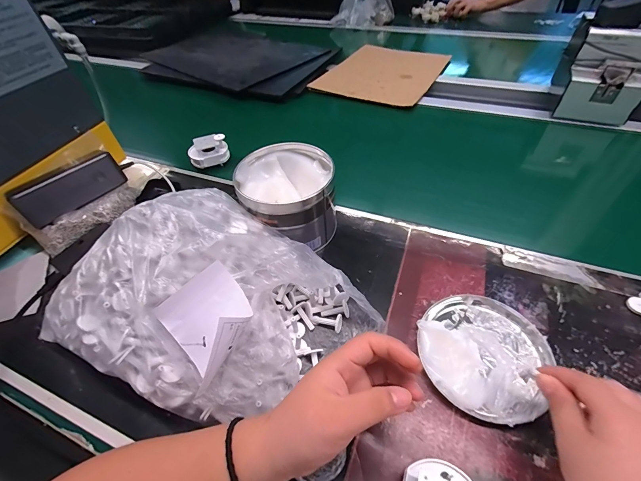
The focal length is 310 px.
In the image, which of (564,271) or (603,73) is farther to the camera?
(603,73)

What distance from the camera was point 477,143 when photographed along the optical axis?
0.771 meters

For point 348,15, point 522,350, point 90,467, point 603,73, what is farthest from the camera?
point 348,15

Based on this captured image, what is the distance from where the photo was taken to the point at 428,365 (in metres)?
0.306

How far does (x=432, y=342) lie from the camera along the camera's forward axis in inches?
12.38

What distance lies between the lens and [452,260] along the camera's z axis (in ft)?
1.329

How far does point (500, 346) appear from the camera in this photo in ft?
1.076

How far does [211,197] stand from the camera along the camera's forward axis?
0.370 m

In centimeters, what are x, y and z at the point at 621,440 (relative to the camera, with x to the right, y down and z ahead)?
(19.0, 12.7, 19.4)

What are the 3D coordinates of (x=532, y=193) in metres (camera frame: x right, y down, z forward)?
(0.558, -0.123, 0.810)

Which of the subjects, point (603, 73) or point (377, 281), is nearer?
point (377, 281)

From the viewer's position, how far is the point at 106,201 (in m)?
0.437

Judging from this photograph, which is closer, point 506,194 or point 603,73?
point 603,73

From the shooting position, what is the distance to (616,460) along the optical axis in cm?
19.1

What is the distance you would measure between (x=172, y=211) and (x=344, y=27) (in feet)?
3.927

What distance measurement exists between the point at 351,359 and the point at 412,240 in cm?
25.2

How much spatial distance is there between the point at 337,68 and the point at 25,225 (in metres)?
0.790

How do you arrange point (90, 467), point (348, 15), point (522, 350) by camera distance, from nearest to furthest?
point (90, 467) → point (522, 350) → point (348, 15)

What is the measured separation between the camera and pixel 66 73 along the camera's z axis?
455 mm

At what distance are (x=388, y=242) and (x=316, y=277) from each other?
0.154 metres

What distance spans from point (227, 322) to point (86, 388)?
0.204 metres

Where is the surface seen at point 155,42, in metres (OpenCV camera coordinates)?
(-0.590, -0.710, 1.100)

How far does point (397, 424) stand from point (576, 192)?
2.657ft
